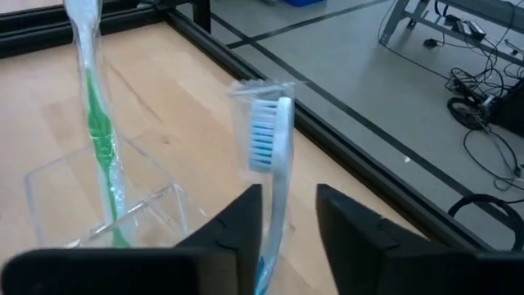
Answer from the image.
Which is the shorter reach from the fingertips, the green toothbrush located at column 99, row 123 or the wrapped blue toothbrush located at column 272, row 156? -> the wrapped blue toothbrush
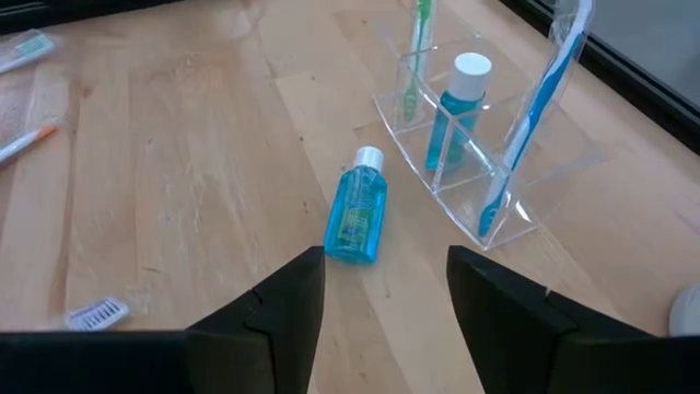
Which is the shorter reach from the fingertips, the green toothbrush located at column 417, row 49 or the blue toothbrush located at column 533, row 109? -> the blue toothbrush
